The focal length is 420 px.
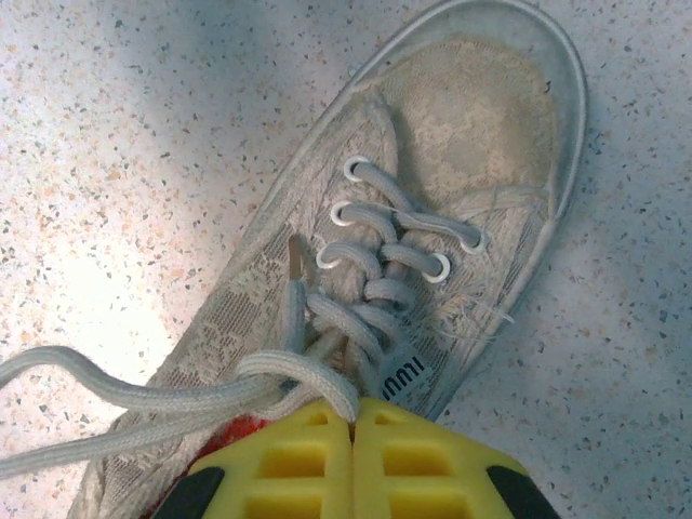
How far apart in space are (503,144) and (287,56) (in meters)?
0.112

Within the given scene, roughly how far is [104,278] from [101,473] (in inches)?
3.81

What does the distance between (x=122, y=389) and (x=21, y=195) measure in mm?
150

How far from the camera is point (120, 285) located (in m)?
0.177

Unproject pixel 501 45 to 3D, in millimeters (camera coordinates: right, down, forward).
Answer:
(50, -71, 137)

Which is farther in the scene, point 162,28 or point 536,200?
point 162,28

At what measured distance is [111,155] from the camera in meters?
0.188

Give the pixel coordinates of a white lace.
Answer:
(308, 377)

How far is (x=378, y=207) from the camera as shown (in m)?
0.128

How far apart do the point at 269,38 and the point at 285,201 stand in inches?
4.36

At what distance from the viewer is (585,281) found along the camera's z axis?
0.173 meters

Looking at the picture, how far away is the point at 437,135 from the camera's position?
0.471 feet

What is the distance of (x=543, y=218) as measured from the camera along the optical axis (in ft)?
0.433

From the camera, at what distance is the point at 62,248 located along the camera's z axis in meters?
0.181

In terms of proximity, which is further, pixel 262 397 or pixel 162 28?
pixel 162 28

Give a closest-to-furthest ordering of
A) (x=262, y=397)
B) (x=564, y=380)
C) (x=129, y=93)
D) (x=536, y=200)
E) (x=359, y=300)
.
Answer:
(x=262, y=397), (x=359, y=300), (x=536, y=200), (x=564, y=380), (x=129, y=93)

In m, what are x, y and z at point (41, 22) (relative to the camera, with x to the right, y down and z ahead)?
(-0.147, -0.116, 0.202)

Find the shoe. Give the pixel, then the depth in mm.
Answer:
(455, 196), 145 mm

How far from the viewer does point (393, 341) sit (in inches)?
4.28
